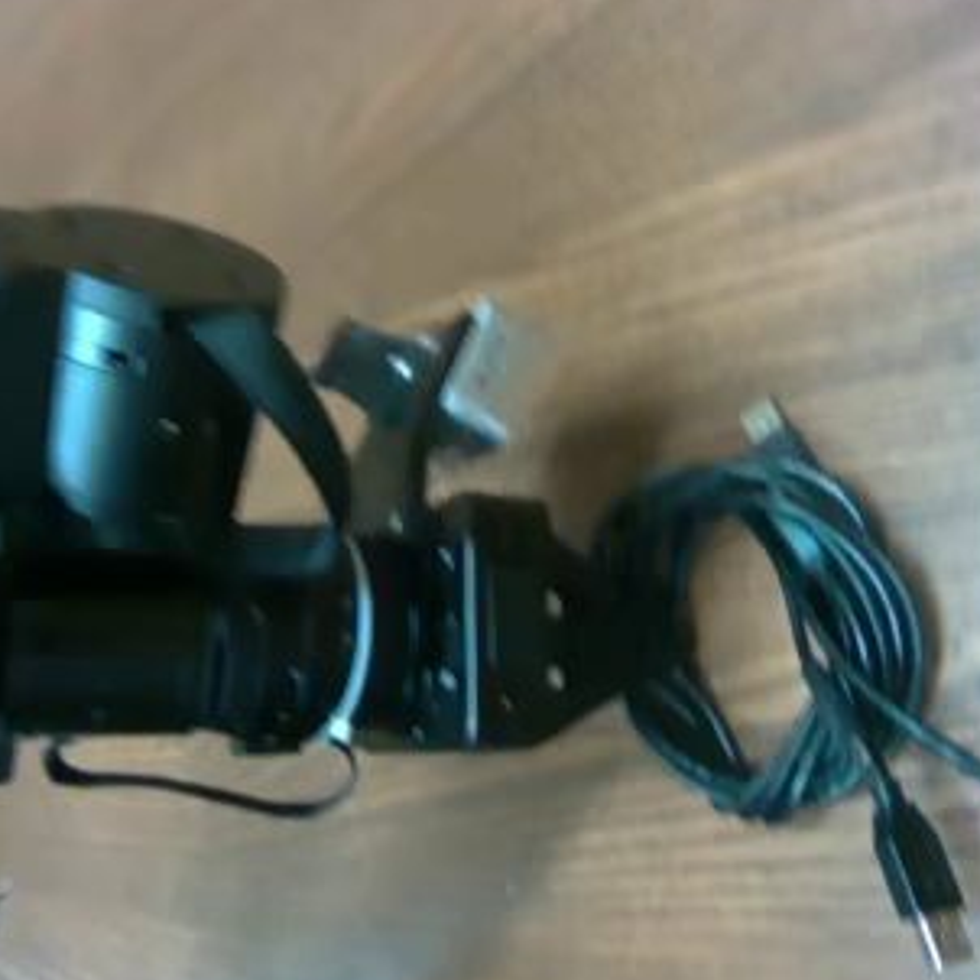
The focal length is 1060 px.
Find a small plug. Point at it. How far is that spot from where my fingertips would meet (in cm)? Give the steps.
Where the fingertips would meet: pixel (494, 943), depth ~ 9.5 cm
Small plug: pixel (906, 838), depth ~ 28.5 cm
Ahead = object depth - fingertip depth = 28.5 - 9.5 = 19.0 cm
Right of the fingertips ~ 11.1 cm
Down from the fingertips ~ 4.2 cm
Total distance = sqrt(ahead**2 + right**2 + down**2) = sqrt(19.0**2 + 11.1**2 + 4.2**2) = 22.4 cm
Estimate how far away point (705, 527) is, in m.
0.35
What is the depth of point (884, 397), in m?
0.31
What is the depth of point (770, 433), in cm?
33.4
